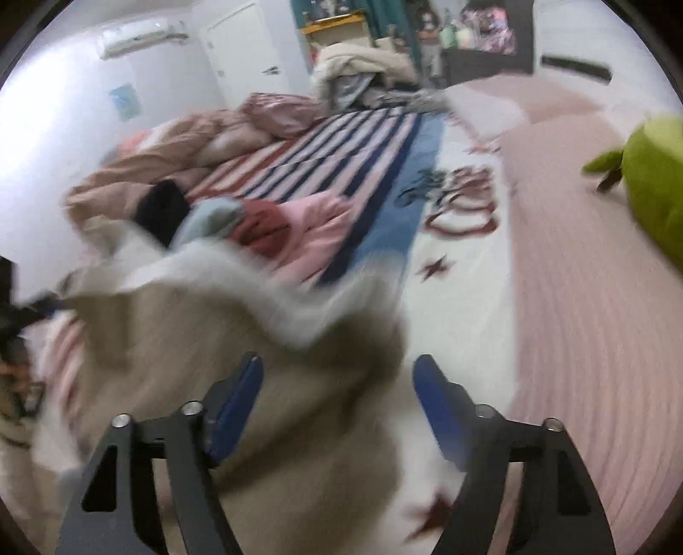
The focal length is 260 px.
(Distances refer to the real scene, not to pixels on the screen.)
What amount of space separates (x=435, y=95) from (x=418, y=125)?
0.261 meters

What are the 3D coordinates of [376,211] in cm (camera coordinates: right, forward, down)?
(6.3, 39.4, -12.3)

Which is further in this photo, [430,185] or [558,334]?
[430,185]

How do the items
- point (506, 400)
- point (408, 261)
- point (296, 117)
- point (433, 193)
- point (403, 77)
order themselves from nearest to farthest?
point (506, 400), point (408, 261), point (433, 193), point (296, 117), point (403, 77)

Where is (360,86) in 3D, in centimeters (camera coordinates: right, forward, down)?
(15.8, 126.8, -126.0)

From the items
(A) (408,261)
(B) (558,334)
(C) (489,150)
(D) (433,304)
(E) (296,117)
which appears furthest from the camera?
(E) (296,117)

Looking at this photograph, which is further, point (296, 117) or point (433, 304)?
point (296, 117)

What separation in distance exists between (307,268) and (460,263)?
185 mm

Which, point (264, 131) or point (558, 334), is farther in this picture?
point (264, 131)

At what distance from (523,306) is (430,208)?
0.218m

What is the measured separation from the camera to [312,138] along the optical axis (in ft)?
2.629

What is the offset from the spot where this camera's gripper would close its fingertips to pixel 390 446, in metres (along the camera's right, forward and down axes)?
(0.041, 0.042, 0.082)

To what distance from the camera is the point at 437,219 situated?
1.115ft

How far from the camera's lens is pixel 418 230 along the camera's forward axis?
1.100 feet

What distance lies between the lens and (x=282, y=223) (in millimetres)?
303

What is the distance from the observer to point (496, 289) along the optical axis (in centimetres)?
23.7

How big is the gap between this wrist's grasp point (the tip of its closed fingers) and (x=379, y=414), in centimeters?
9.3

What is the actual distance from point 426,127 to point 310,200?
558 mm

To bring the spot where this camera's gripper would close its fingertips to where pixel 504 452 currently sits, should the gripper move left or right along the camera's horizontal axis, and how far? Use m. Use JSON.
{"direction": "right", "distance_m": 0.044}

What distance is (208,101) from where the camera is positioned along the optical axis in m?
2.359

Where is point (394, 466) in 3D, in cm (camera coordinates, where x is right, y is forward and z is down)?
(4.4, 16.1, 13.1)

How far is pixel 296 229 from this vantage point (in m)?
0.318

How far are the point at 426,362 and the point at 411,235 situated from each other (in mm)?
261

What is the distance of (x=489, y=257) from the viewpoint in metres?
0.267

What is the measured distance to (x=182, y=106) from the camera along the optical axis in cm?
206.1

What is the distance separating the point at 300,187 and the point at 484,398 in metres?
0.516

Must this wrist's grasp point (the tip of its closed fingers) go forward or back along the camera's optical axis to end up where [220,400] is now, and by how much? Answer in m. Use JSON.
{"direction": "back", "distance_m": 0.053}
